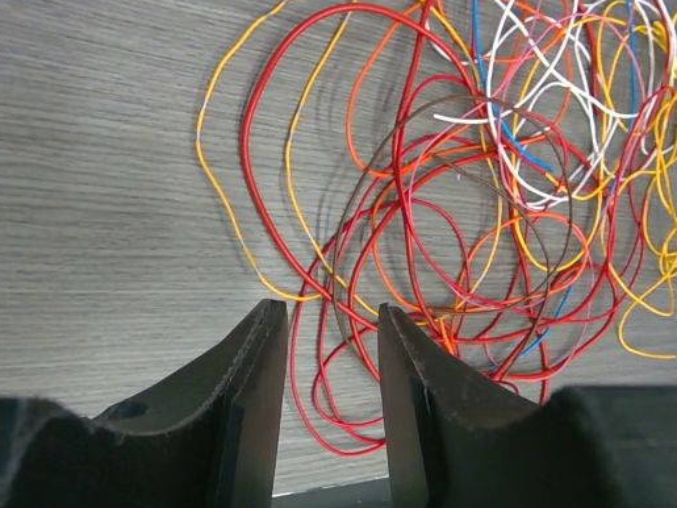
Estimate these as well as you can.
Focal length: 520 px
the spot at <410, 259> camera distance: 26.0 centimetres
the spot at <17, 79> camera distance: 18.4 centimetres
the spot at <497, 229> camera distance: 28.7 centimetres
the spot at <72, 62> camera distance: 19.1 centimetres
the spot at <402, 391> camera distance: 9.0 centimetres
